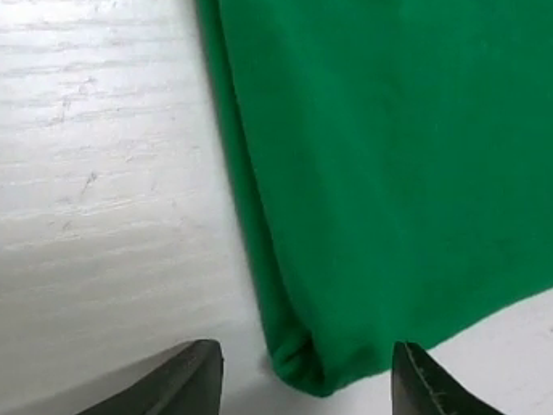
From the viewpoint of this photo, the spot at (153, 288) is 14.1 centimeters away.
The camera is separated from the spot at (529, 106) by 18.9 centimeters.
The actual distance between the spot at (502, 237) and the spot at (412, 53) is close to 6.5 centimeters.
